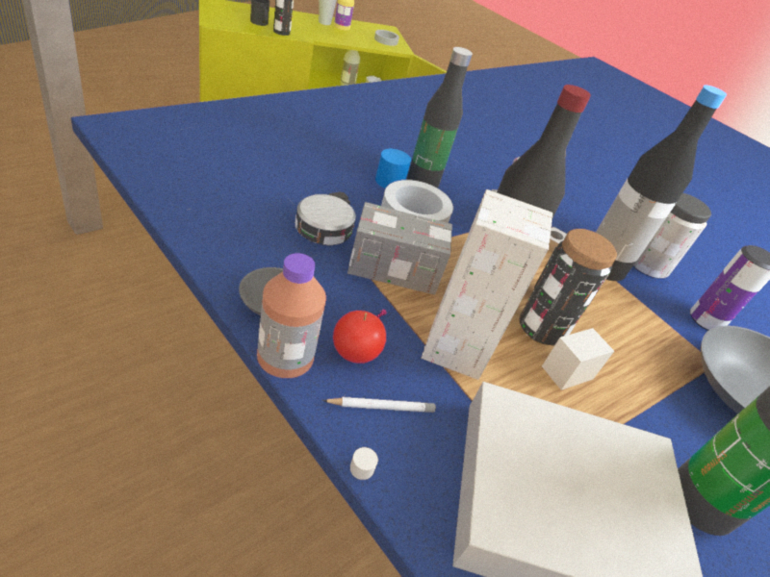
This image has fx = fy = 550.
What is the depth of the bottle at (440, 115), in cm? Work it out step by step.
Real size: about 5.7 cm
Endpoints: (425, 110), (459, 121)
Apparent size = sqrt((459 - 425)^2 + (121 - 110)^2) = 36 px
Depth = focal length * real size / apparent size = 550 * 5.7 / 36 = 87.1 cm
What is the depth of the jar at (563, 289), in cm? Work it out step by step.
Real size: about 15.6 cm
Endpoints: (532, 338), (599, 234)
Apparent size = sqrt((599 - 532)^2 + (338 - 234)^2) = 124 px
Depth = focal length * real size / apparent size = 550 * 15.6 / 124 = 69.2 cm
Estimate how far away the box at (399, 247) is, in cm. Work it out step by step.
Real size: about 12.4 cm
Endpoints: (355, 237), (448, 260)
Apparent size = sqrt((448 - 355)^2 + (260 - 237)^2) = 96 px
Depth = focal length * real size / apparent size = 550 * 12.4 / 96 = 71.0 cm
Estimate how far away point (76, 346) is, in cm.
167.1
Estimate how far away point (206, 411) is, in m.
1.61
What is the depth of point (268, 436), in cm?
159.2
